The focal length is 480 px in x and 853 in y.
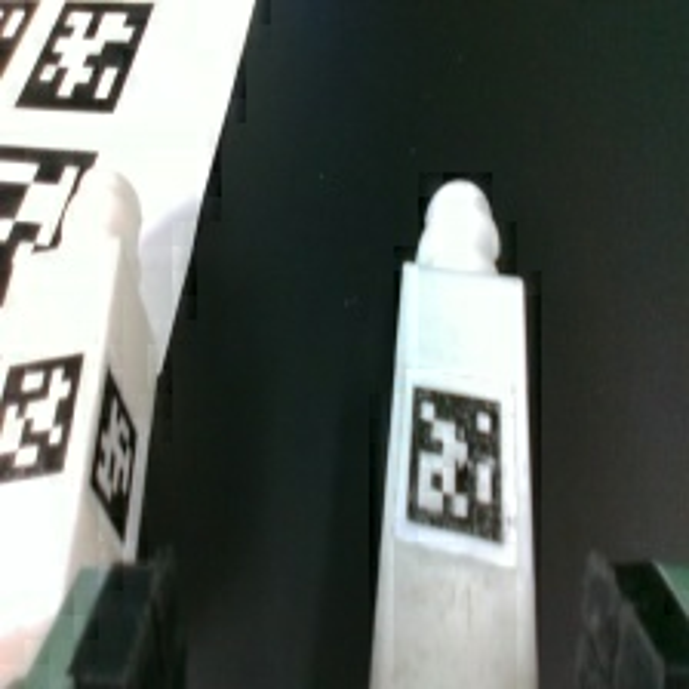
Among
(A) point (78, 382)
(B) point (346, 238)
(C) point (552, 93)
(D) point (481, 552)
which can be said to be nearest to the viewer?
(D) point (481, 552)

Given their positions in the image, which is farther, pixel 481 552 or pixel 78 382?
pixel 78 382

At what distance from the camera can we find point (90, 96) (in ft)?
0.710

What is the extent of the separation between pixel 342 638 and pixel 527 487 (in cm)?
5.2

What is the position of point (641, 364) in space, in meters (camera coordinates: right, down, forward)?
(0.090, 0.004, 0.151)

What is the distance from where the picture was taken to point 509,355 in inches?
4.65

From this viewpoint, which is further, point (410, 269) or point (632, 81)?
point (632, 81)

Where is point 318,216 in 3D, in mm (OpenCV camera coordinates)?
(-12, -26, 182)

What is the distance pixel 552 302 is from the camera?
16.1 cm

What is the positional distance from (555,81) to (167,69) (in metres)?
0.169

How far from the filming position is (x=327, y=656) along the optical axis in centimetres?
12.4

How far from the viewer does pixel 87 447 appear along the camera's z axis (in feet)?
0.382

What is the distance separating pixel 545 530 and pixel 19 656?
5.03 inches

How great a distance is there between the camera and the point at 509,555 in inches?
3.92

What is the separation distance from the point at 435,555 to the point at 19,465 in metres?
0.096

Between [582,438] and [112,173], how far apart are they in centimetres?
15.3

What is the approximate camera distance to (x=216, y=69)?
219mm

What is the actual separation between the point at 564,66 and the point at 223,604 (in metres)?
0.180

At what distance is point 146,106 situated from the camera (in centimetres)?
21.2

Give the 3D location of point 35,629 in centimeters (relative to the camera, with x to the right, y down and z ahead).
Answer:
(-6.5, 3.4, 10.1)

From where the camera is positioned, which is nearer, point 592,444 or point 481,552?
point 481,552

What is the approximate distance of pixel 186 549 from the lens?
0.137 metres

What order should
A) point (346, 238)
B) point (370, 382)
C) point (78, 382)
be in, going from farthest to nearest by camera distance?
1. point (346, 238)
2. point (370, 382)
3. point (78, 382)
